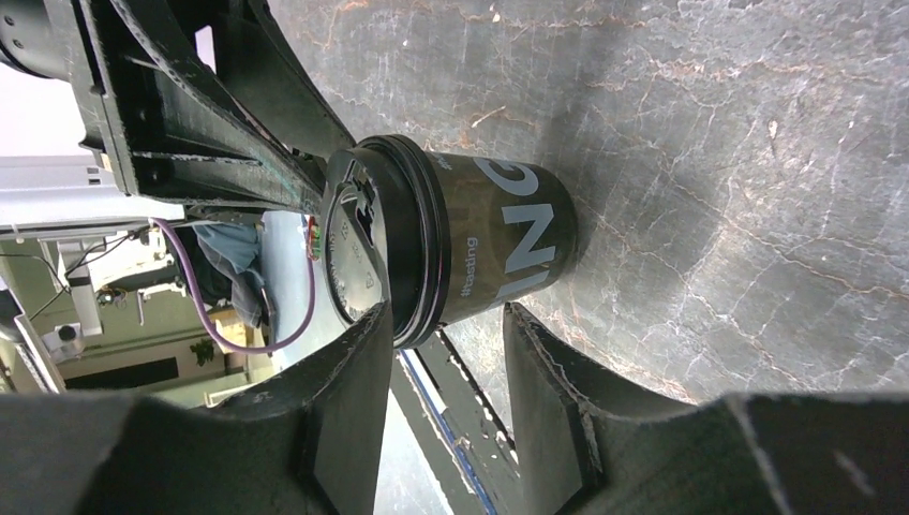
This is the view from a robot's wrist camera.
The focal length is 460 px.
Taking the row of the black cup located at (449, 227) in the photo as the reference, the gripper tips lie below it.
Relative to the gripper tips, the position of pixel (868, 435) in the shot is lower.
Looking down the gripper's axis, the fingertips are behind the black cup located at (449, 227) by 3 cm.
